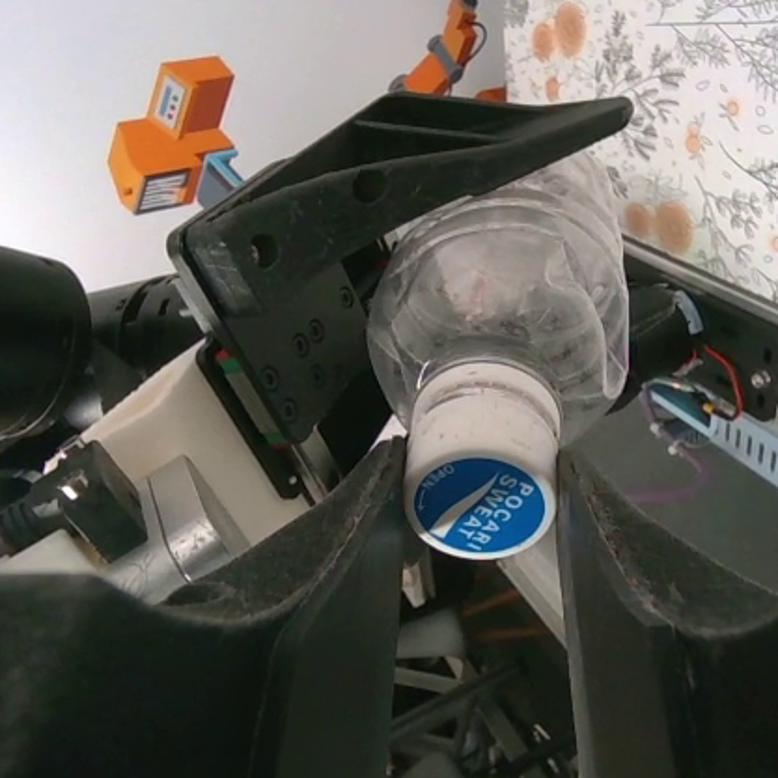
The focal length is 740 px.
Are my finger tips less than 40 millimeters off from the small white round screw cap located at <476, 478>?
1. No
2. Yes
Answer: 2.
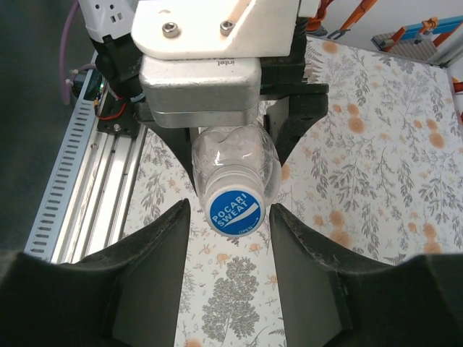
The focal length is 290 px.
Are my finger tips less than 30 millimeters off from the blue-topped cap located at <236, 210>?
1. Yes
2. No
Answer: 1.
